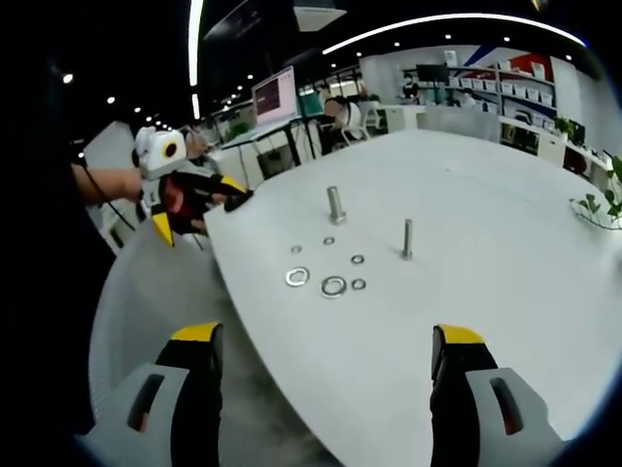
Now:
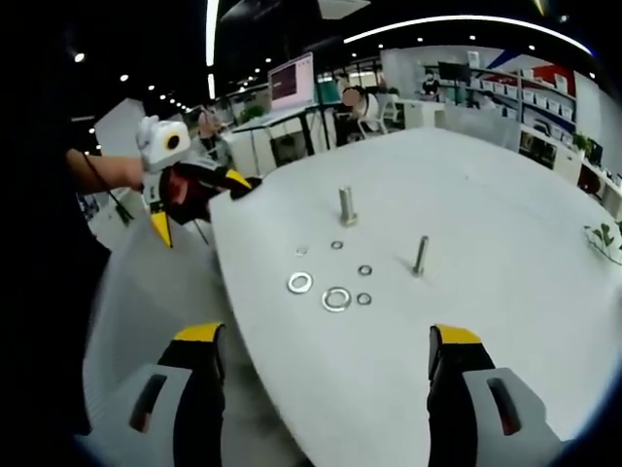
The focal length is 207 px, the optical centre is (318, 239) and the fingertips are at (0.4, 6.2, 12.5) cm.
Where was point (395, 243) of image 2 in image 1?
[383, 233]
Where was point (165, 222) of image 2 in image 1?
[167, 222]
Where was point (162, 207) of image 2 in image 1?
[163, 210]
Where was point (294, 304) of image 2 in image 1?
[293, 296]
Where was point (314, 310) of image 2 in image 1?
[312, 299]
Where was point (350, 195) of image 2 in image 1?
[337, 194]
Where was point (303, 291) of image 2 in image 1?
[301, 284]
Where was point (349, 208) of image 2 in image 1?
[338, 207]
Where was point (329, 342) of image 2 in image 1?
[329, 326]
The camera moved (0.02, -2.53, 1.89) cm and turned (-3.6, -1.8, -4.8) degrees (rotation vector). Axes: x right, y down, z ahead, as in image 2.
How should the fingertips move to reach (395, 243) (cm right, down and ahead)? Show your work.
In image 1: (383, 233)
Lens distortion: small
Corrected for the turn = (383, 233) rotated by (3.6, 1.8, 4.8) degrees = (391, 226)
Shift in y = 226 - 243 = -17 px
Pixels from centre = 226 - 239 = -13 px
Depth = (focal length * move down - pixels from centre * move ahead) / shift = (207 * (-2.53) - (-13) * 1.89) / (-17) = (-523.71 - (-24.57)) / (-17) = -499.14 / (-17) = 29.4 cm
Right of the camera: about 11.4 cm
Down from the camera: about 0.7 cm
From the fingertips = (right, down, depth) - fingertips = (11.4, 0.7, 29.4) - (0.4, 6.2, 12.5) = (11.0, -5.5, 16.9) cm
Would closing now pinch that exact spot? no
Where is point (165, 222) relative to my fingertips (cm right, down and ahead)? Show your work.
In image 1: (167, 222)
Lens distortion: too large to triangulate
Depth: about 20.4 cm
Right of the camera: about -18.8 cm
Down from the camera: about -2.1 cm
From the fingertips = (right, down, depth) - fingertips = (-18.8, -2.1, 20.4) - (0.4, 6.2, 12.5) = (-19.2, -8.3, 7.9) cm
Would closing now pinch that exact spot? no
